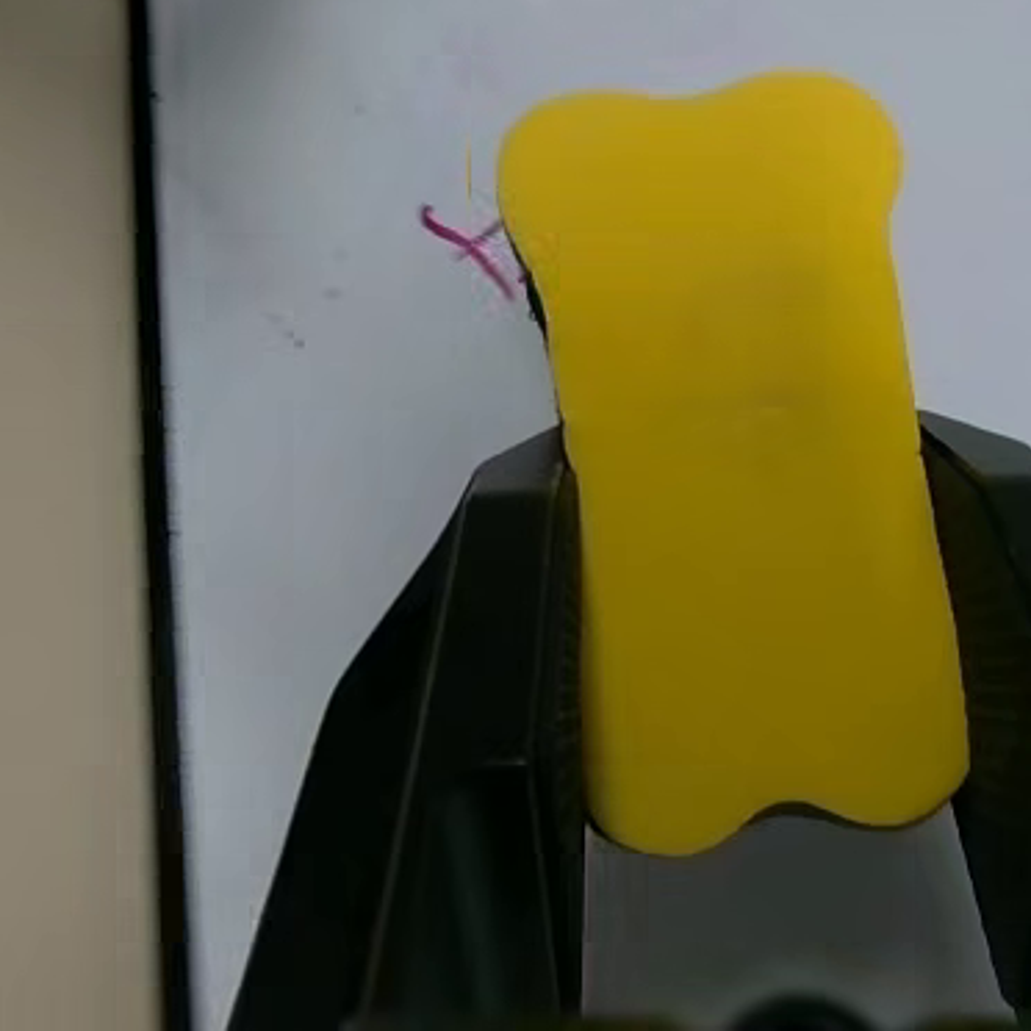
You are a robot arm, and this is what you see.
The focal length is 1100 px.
[request] Jaw opening for the yellow oblong eraser?
[reply] Approx. 0.027 m
[request] The yellow oblong eraser: how long?
[reply] Approx. 0.059 m
